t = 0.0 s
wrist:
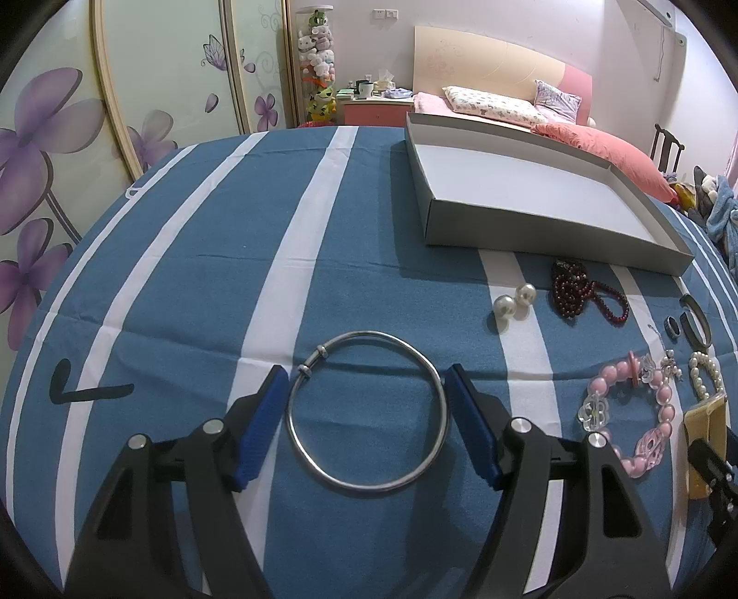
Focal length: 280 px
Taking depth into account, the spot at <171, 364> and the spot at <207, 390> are 3.0 cm apart.
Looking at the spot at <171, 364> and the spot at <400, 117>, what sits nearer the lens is the spot at <171, 364>.
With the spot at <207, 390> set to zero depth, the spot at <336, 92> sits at 144.9 cm.
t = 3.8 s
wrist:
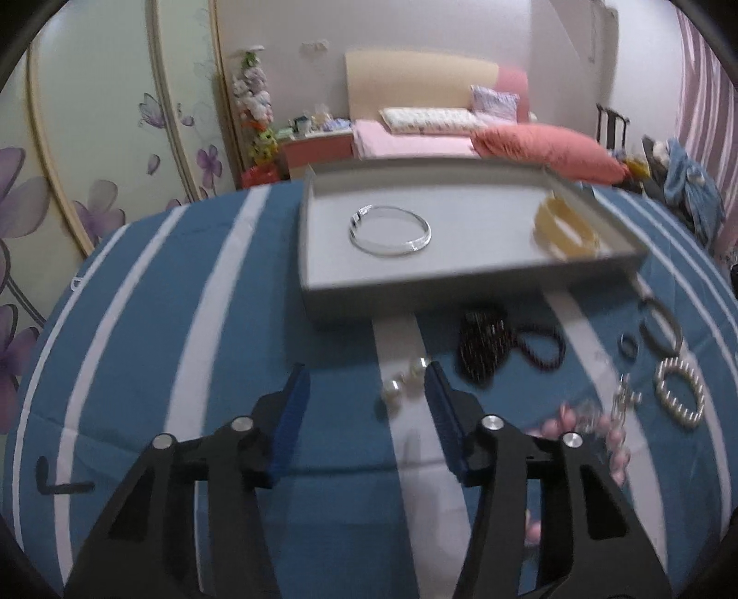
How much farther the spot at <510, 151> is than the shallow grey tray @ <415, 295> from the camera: 83.1 cm.
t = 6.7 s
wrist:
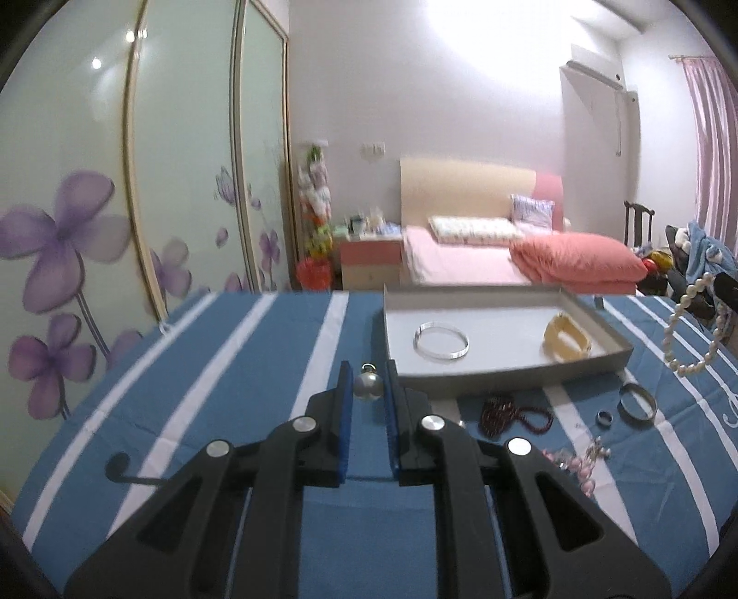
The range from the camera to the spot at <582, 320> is 35.4 cm.
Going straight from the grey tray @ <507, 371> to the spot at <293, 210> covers 223.7 cm.
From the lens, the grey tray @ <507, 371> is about 24.1 cm away.
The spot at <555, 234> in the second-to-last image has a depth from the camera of 20.8 cm.
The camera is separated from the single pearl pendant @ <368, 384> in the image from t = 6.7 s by 11.8 cm.
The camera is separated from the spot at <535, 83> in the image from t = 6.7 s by 158.7 cm.
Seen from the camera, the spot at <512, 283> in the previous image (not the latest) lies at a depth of 16.7 cm.
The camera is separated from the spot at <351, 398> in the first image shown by 11.7 cm.
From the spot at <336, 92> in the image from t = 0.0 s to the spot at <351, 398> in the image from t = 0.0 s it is 207.7 cm.
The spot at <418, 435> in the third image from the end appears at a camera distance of 10.7 cm.
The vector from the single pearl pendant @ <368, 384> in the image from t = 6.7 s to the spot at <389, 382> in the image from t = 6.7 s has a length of 1.7 cm.
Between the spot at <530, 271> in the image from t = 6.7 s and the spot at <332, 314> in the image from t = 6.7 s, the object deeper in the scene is the spot at <530, 271> in the image from t = 6.7 s.
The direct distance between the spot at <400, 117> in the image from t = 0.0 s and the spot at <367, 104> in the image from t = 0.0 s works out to 22.1 cm.
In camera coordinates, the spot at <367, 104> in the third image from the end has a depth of 146.7 cm.
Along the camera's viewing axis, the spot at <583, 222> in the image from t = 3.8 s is 20.8 cm out.
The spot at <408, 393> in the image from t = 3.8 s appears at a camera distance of 14.1 cm.
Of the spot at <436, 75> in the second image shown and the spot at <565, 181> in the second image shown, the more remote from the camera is the spot at <436, 75> in the second image shown.
